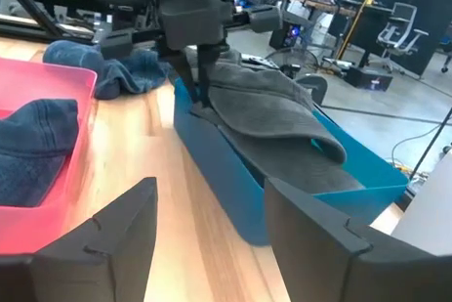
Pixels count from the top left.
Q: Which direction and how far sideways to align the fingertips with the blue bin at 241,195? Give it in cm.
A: 3.9 cm right
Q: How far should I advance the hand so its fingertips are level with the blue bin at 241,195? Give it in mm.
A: 146 mm
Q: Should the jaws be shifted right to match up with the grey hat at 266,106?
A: yes
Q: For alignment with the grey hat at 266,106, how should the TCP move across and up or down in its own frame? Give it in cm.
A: 7.1 cm right; 2.8 cm down
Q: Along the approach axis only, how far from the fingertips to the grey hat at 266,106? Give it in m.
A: 0.214 m
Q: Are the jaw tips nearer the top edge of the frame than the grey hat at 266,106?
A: no
